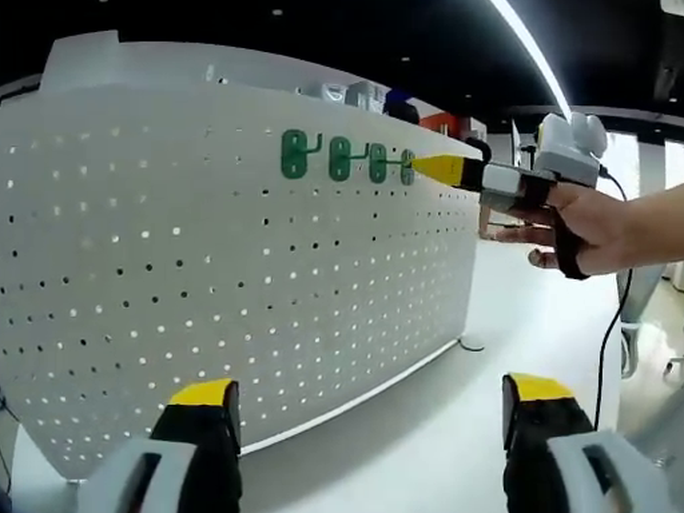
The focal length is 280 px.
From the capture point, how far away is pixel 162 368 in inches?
7.75

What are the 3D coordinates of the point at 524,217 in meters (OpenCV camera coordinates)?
(0.183, -0.039, 0.241)

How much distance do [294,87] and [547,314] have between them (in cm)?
297.9

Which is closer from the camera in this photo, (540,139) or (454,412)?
(540,139)

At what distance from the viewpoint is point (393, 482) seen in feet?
0.742

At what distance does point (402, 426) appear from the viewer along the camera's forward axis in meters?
0.312

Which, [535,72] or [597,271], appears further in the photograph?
[535,72]

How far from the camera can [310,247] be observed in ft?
0.886

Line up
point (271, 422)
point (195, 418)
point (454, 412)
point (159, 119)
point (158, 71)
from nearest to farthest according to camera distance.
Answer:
point (195, 418) < point (159, 119) < point (271, 422) < point (454, 412) < point (158, 71)

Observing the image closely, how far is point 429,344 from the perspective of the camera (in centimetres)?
45.0

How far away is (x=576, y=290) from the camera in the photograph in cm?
73.1

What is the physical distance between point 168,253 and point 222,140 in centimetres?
9.6

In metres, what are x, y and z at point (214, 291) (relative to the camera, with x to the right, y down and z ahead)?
(-0.108, 0.030, 0.221)

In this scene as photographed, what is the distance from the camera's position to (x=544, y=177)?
0.196 m

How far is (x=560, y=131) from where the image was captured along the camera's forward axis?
18.4 centimetres

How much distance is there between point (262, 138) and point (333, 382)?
282 millimetres

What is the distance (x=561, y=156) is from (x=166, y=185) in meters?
0.330

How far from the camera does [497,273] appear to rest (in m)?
0.973

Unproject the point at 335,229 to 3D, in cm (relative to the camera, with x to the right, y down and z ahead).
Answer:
(-0.6, -2.7, 28.3)

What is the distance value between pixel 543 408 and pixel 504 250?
5.094ft

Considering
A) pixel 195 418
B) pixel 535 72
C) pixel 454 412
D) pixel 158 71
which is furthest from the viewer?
pixel 535 72

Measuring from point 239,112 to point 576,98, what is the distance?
521.4 centimetres

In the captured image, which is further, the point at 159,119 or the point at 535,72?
the point at 535,72
